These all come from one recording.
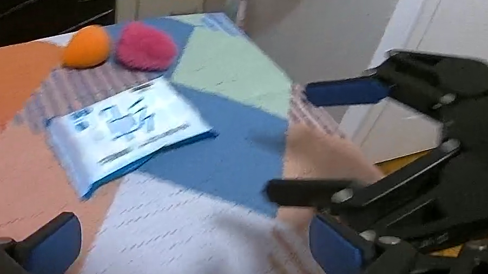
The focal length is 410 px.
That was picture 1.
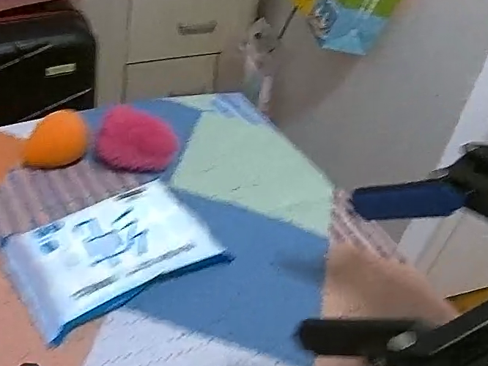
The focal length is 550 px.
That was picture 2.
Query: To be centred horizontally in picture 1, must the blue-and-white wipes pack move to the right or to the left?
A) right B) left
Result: A)
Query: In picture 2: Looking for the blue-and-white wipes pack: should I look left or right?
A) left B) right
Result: A)
